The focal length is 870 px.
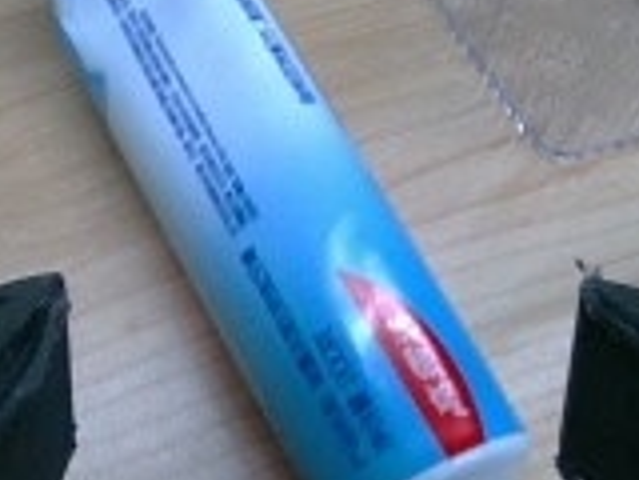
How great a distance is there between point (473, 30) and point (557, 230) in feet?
0.206

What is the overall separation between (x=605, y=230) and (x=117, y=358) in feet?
0.397

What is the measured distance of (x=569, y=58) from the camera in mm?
210

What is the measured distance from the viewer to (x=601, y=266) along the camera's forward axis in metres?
0.211

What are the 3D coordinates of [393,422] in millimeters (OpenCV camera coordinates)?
(12, 29, 139)

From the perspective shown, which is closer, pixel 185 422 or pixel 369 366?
pixel 369 366

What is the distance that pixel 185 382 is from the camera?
0.177 m

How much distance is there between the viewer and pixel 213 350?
182mm

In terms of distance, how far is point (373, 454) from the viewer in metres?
0.139

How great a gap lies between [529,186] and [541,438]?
68mm

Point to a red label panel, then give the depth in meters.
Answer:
(417, 354), 0.145 meters

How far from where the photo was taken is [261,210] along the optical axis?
6.39 inches

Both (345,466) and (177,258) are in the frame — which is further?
(177,258)

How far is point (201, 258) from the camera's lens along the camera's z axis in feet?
0.553

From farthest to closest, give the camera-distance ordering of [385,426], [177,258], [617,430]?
[177,258] > [385,426] > [617,430]

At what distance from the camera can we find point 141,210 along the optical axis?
20.1 centimetres

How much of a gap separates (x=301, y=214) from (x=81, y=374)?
5.8 cm

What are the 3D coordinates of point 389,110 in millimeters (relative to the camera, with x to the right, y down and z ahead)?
(17, -33, 231)
